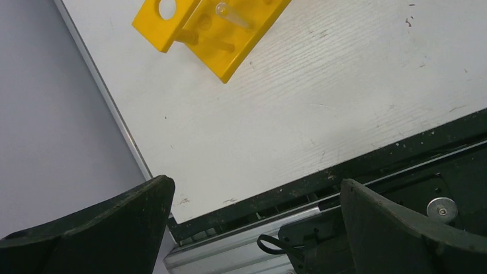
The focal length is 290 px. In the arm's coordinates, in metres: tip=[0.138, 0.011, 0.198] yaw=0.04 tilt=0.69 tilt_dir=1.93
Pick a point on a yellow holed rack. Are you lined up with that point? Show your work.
Yellow holed rack: pixel (216, 28)
Going straight down, the gripper lands at: (305, 127)
Offset right in the picture: about -0.103 m
Offset up in the picture: about 0.109 m
Picture right, in the arm's axes = (cos(yaw), sin(yaw)) = (cos(0.04), sin(0.04)) = (0.999, 0.040)
Picture up, in the arm's axes = (-sin(yaw), cos(yaw)) = (-0.040, 0.999)
Move = offset right * picture right + offset up * picture up = -0.103 * (0.999, 0.040) + 0.109 * (-0.040, 0.999) = (-0.107, 0.105) m
Goal = tip + move = (0.138, 0.011) + (-0.107, 0.105) = (0.031, 0.116) m
Length of the move = sqrt((-0.107)^2 + 0.105^2) = 0.150 m
Lined up (within 0.02 m)? 0.150 >= 0.02, so no
